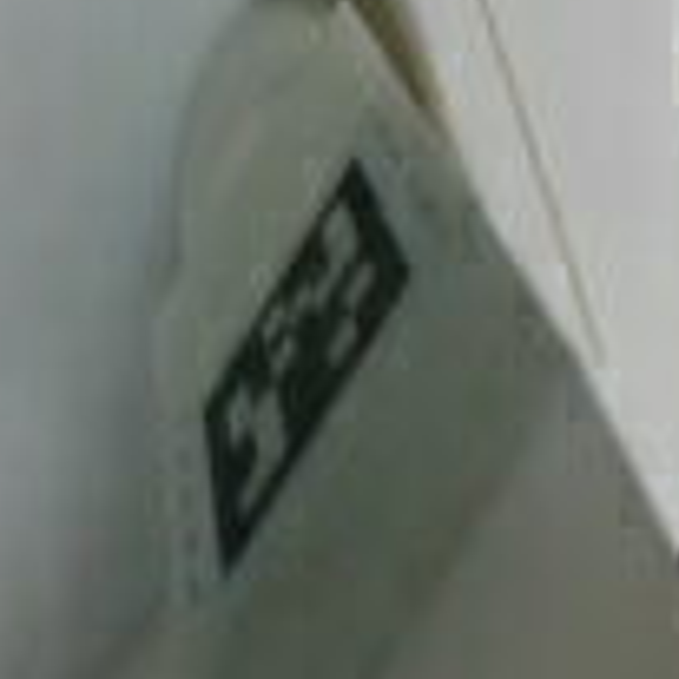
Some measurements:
How distant is the spot at (405, 504) from point (56, 240)? Use a full sentence. The real-world distance between point (56, 240) and the spot at (405, 504) is approximately 9.0 centimeters.
Looking at this photo, what's the depth of point (207, 412)? Tell me briefly. Measured from the camera, point (207, 412) is 10.1 centimeters away.
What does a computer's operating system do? Manages its hardware and runs programs
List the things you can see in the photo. Black-and-white marker, pale grey part, light surfaces, thin brownish line
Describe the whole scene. This is a blurry close-up of a pale grey part with a rounded top, carrying a black-and-white patterned marker that looks tilted. Behind it are plain light grey and white surfaces, with a thin brownish line running down the white area on the right.
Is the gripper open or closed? I can't tell, because the photo doesn't clearly show a pair of gripper fingers.
The spot at (405, 504) is how far from the camera? Use a full sentence. The z-distance from the camera to the spot at (405, 504) is 6.7 centimeters.
